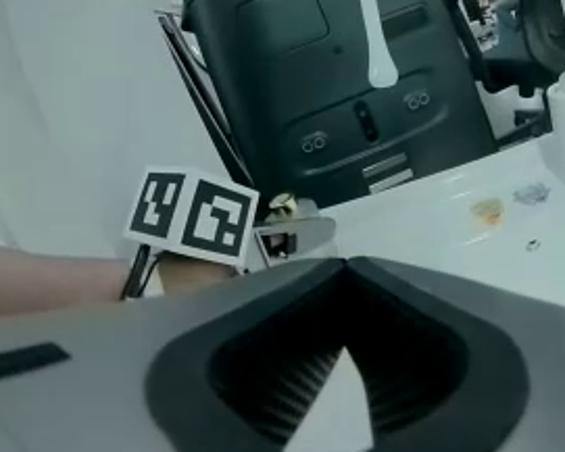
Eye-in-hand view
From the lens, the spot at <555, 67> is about 0.566 m away.
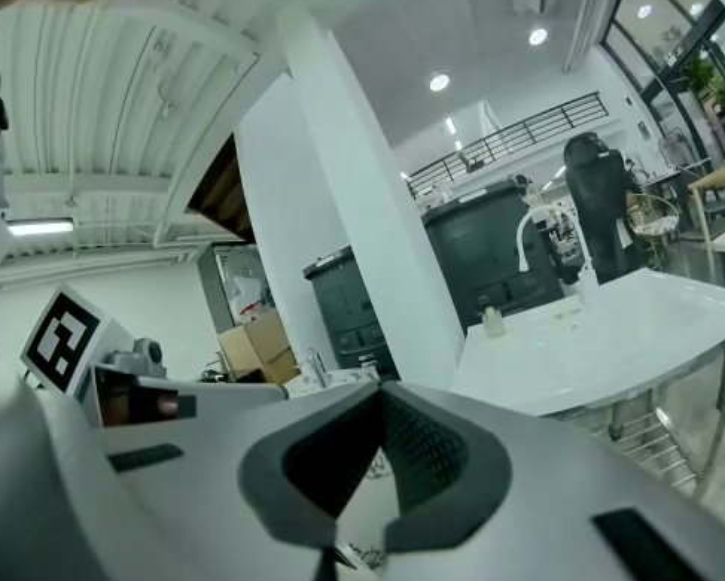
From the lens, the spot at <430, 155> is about 5.089 m away.
